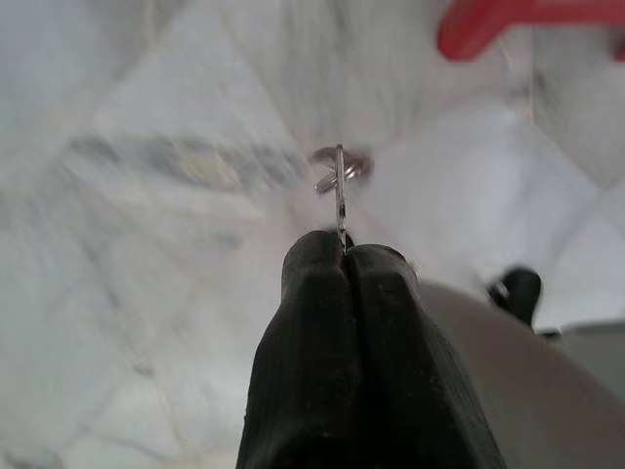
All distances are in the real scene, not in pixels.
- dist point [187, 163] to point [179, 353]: 309 mm
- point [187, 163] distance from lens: 645 mm
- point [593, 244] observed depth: 644 mm
